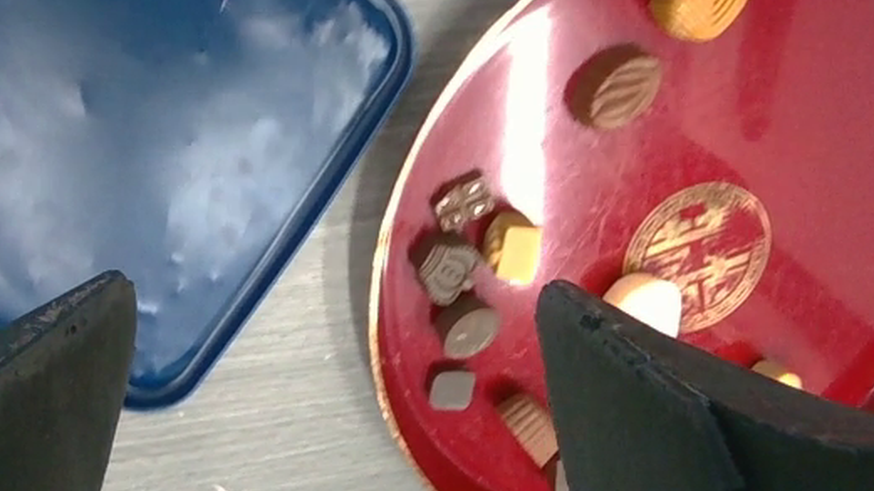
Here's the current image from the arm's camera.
Question: If this image were mirrored top-to-bottom, would the illegible gold emblem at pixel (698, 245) then be to the right or left of the blue lid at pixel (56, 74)?
Answer: right

Question: Which way should the gripper move sideways to bump into the blue lid, right or left, from the camera's view?
Answer: left

Question: Counting everything to the gripper's right as seen by the camera, is the illegible gold emblem one of the things counted?
Answer: yes

